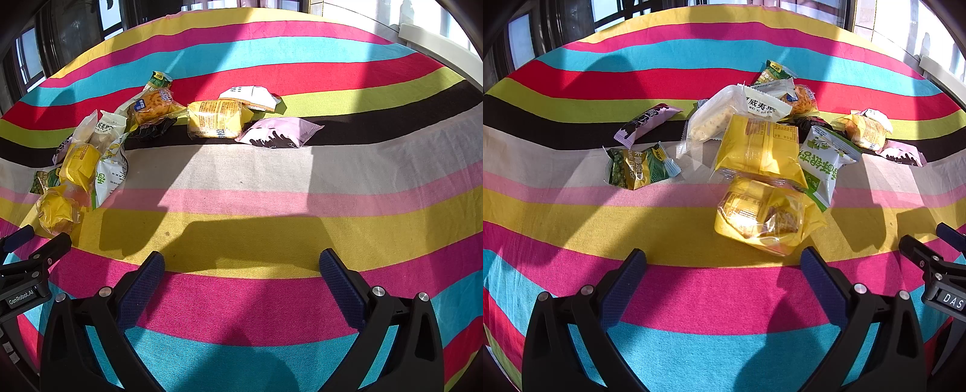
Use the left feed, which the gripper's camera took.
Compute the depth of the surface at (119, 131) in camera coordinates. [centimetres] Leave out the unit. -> 17.9
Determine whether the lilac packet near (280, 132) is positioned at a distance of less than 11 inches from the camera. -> yes
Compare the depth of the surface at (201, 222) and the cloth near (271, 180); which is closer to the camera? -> surface at (201, 222)
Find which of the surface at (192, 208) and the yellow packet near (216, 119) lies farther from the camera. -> yellow packet near (216, 119)
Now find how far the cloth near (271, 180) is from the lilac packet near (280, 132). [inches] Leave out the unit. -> 1.6
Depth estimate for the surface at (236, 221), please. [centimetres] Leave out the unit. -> 13.0
